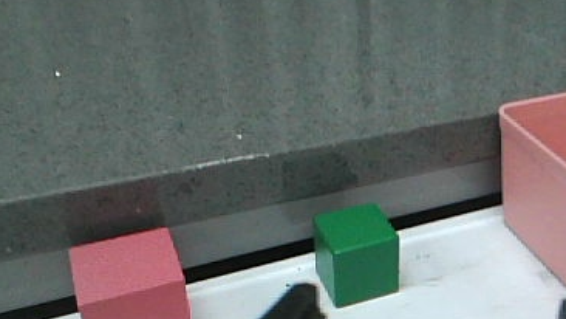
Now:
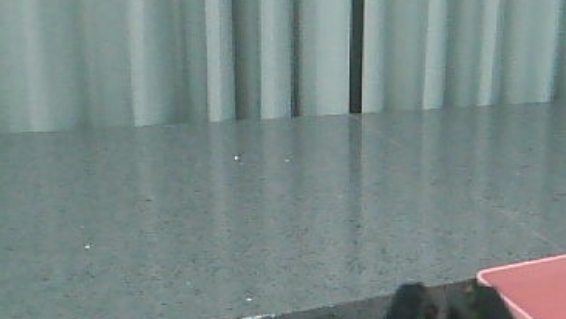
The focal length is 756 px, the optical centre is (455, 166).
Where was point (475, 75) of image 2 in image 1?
out of view
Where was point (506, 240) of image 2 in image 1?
[531, 70]
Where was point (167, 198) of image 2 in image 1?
[148, 19]
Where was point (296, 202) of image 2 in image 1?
[293, 24]
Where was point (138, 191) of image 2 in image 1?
[115, 10]
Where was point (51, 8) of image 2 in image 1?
out of view
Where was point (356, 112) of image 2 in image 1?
out of view
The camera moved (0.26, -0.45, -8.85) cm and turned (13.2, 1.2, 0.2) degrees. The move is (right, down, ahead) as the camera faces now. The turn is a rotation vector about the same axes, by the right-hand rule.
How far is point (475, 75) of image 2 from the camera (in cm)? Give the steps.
Same point in image 1: out of view, so can't triangulate
Depth by eye ~ 141.0 cm
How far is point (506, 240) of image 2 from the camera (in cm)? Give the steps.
Same point in image 1: (531, 70)
Lens distortion: small
With the camera's turn undone = (531, 70) rotated by (-13.2, -1.2, -0.2) degrees = (515, 245)
Parallax in x = 515 - 506 = 9 px, too small to triangulate
Depth by eye ~ 77.7 cm
